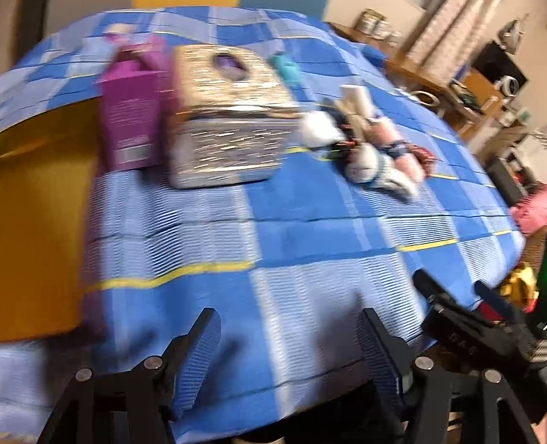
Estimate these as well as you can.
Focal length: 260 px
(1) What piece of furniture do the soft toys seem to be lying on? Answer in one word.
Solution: Bed
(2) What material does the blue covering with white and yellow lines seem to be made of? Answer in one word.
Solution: Fabric
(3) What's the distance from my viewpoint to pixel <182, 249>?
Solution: 21.8 cm.
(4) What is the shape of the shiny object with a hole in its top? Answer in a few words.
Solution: A box with rounded corners
